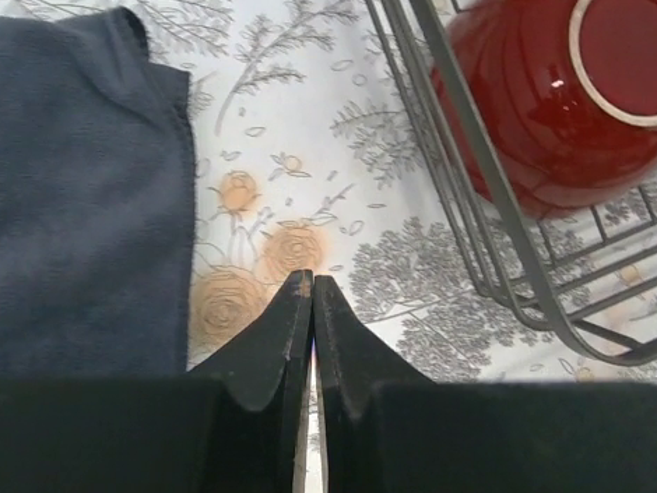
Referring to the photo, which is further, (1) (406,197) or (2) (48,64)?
(1) (406,197)

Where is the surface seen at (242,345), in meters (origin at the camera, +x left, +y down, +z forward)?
(0.015, 0.017, 0.094)

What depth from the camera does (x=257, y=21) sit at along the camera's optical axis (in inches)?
10.38

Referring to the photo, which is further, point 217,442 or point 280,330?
point 280,330

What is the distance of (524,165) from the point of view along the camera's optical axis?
22.3cm

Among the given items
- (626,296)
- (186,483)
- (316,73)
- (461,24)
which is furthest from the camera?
(626,296)

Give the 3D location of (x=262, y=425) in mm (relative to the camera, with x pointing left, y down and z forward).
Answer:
(5, 14, 45)

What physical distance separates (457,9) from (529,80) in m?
0.100

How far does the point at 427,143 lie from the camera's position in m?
0.277

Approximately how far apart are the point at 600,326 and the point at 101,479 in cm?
30.6

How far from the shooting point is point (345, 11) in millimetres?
272

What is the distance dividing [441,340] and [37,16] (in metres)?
0.246

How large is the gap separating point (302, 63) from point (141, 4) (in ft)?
0.267

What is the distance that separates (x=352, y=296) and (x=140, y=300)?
98mm

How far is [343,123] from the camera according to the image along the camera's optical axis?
0.270 meters

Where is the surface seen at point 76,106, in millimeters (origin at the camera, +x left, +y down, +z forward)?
(108, -60, 228)

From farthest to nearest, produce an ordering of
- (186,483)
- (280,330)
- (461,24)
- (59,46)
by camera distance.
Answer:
(461,24) > (59,46) > (280,330) > (186,483)

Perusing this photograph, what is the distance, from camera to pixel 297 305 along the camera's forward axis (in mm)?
116

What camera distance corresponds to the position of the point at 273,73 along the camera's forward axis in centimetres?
26.4

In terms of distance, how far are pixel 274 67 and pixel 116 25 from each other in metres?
0.074

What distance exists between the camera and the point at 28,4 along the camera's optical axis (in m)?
0.244

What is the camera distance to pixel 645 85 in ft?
0.659

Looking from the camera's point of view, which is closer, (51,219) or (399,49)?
(51,219)
